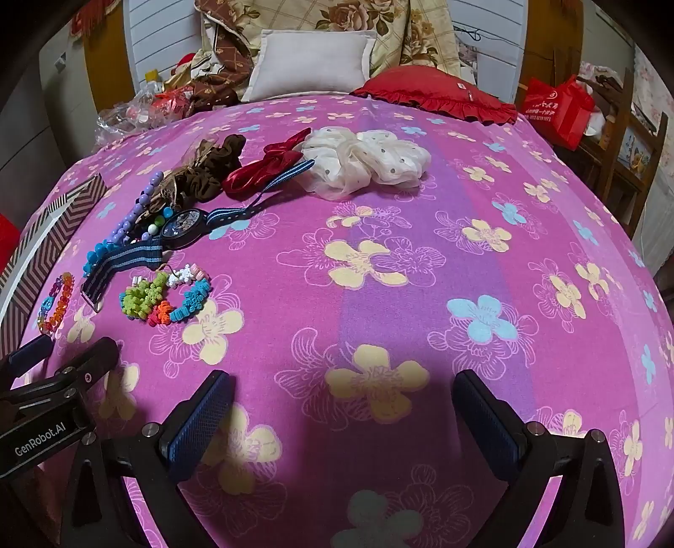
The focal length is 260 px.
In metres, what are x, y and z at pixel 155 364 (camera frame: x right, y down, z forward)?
(-0.104, 0.037, 0.116)

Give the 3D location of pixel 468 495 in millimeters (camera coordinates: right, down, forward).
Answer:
(57, 86, 79)

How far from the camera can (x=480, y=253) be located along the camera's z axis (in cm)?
16.2

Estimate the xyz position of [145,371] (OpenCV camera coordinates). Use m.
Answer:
(-0.110, 0.041, 0.114)

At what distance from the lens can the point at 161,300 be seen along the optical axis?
0.139 metres

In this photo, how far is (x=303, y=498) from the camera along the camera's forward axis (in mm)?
83

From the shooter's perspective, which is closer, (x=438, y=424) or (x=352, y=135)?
(x=438, y=424)

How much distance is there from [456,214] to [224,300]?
18.3 cm

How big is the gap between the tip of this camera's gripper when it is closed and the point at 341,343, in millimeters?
15

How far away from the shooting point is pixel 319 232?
17.4 centimetres

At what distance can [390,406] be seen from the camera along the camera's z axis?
10.7 cm

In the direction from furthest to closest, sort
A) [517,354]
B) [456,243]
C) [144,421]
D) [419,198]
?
1. [419,198]
2. [456,243]
3. [517,354]
4. [144,421]

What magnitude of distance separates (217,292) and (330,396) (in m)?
0.092

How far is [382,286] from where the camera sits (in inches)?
5.74

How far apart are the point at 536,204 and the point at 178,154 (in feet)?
1.626

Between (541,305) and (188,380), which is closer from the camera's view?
(188,380)

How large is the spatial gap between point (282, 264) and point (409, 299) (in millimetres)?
79

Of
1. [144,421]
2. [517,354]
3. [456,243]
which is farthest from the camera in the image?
[456,243]

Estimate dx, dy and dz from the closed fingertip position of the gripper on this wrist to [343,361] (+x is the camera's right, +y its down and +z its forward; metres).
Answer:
(0.001, -0.007, -0.009)

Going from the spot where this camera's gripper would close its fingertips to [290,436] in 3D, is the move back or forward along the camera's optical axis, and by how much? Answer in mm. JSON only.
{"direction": "back", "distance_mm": 29}

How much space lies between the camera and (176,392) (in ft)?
0.356

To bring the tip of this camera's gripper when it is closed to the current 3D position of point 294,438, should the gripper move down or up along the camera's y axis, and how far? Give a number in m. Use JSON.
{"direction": "down", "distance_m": 0.024}

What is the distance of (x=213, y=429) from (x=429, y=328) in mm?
113

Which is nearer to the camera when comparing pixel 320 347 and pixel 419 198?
pixel 320 347

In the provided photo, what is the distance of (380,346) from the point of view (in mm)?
125

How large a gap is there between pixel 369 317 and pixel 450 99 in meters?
0.550

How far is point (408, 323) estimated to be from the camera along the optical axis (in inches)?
5.20
